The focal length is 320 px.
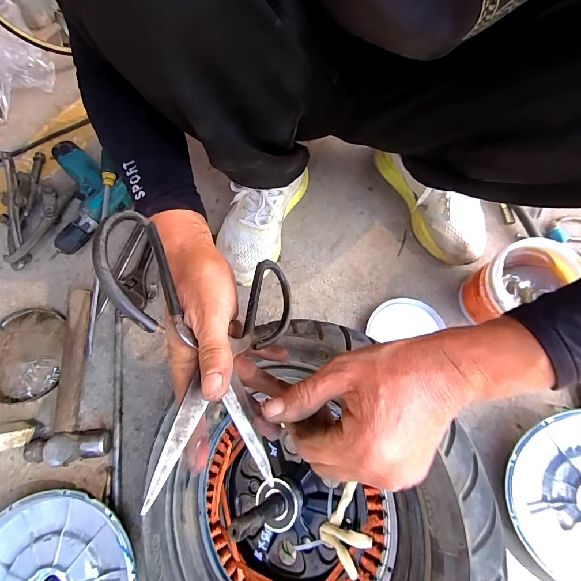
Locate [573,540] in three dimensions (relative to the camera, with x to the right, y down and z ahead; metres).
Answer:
(0.367, 0.324, 0.462)

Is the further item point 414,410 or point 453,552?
point 453,552

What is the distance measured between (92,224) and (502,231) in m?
0.710

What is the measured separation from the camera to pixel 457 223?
51.9 centimetres

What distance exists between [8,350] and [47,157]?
37.9cm

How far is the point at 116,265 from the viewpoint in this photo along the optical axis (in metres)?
0.543

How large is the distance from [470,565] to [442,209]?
43.6 cm

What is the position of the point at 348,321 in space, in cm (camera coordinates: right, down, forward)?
(9.3, 4.8, 53.5)

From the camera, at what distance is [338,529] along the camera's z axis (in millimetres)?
335

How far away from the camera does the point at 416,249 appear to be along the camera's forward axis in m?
0.577

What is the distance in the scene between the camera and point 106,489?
45.3 centimetres

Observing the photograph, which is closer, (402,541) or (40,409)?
(402,541)

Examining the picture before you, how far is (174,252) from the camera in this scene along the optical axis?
0.255 m

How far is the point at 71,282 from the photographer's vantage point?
1.780 feet

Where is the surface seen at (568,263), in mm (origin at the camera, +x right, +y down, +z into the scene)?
(370, -39, 454)

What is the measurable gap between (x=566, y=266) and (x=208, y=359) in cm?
49.7

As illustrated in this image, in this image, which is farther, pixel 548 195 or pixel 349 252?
pixel 349 252

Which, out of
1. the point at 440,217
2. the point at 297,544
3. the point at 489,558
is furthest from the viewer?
the point at 440,217

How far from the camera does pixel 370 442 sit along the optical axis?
0.198 meters

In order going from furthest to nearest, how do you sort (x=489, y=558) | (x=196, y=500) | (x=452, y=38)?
(x=196, y=500) → (x=489, y=558) → (x=452, y=38)

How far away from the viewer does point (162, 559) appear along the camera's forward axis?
14.17 inches

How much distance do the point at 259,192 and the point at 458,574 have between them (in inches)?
18.17

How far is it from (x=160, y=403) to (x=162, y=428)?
99mm
